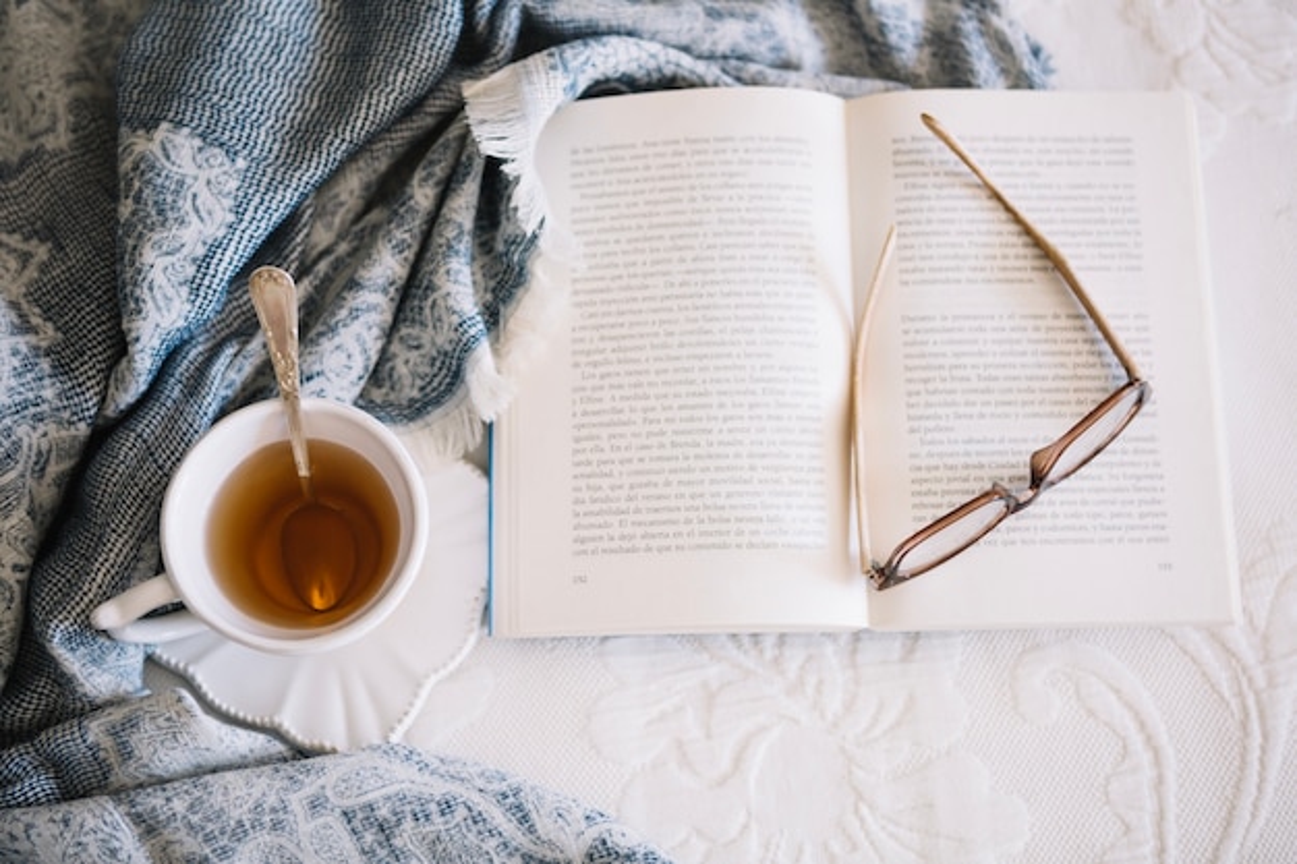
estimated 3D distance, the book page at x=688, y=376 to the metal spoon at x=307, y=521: 6.3 inches
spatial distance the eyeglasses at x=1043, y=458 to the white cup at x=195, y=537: 12.7 inches
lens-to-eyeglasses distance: 28.8 inches
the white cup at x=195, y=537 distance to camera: 26.6 inches
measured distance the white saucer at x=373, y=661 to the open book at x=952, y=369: 10.1 inches
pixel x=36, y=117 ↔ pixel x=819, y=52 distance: 12.8 inches
